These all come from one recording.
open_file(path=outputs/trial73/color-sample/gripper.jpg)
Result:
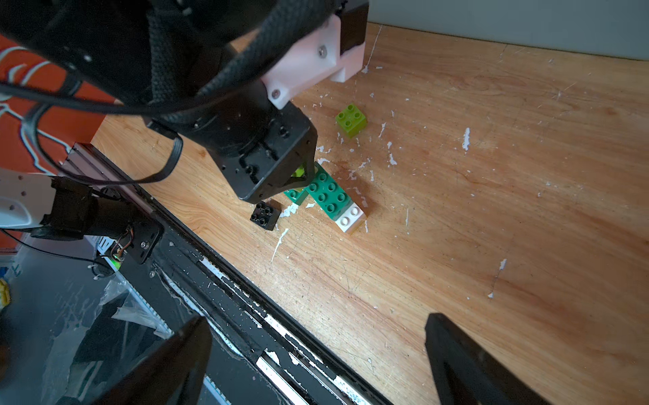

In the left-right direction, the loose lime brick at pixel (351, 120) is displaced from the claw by 4 centimetres to the right.
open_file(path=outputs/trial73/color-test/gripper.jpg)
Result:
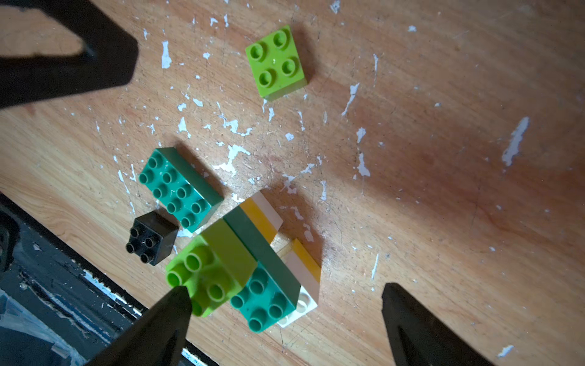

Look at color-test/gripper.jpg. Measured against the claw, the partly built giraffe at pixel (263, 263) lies left.
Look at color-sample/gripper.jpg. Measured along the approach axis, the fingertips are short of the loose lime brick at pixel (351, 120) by 26 centimetres.
